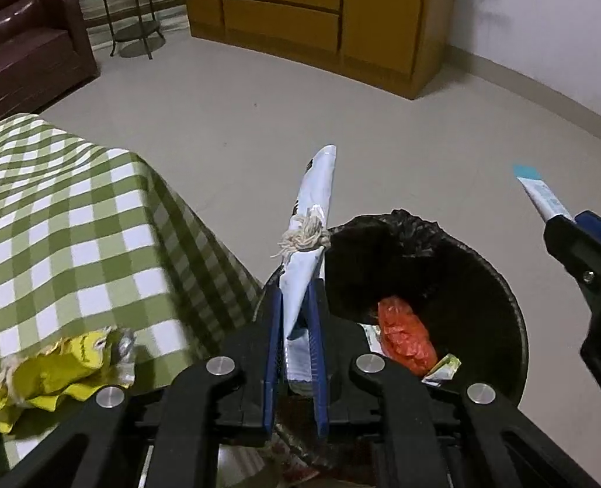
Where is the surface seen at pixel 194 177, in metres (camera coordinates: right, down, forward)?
(-0.319, -0.195, 1.034)

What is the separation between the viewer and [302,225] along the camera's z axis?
138 millimetres

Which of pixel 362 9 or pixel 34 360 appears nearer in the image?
pixel 34 360

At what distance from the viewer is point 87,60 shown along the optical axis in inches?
54.80

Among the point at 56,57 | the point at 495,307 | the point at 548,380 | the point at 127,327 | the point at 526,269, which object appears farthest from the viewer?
the point at 56,57

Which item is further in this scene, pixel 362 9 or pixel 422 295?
pixel 362 9

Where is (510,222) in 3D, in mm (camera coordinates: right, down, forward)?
(615, -49, 927)

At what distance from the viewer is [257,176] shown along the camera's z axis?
103.8 cm

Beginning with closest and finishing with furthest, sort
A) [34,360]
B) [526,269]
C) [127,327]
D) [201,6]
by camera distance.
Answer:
[34,360], [127,327], [526,269], [201,6]

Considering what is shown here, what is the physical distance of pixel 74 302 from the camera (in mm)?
134

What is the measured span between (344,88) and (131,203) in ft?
4.410

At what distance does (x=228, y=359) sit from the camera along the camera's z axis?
82 mm

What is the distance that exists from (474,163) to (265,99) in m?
0.803

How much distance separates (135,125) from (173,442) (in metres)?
1.391

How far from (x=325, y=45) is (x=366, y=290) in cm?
130.4

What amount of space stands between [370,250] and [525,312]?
68.5 cm

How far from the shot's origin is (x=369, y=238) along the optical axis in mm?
308

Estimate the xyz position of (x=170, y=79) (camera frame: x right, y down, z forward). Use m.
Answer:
(-0.593, -0.736, 1.427)

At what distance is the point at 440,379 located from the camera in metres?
0.276

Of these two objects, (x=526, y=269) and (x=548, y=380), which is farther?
(x=526, y=269)

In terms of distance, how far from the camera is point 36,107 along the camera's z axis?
129.2 cm

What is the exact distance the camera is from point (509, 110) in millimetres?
1296

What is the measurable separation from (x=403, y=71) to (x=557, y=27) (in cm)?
79.4
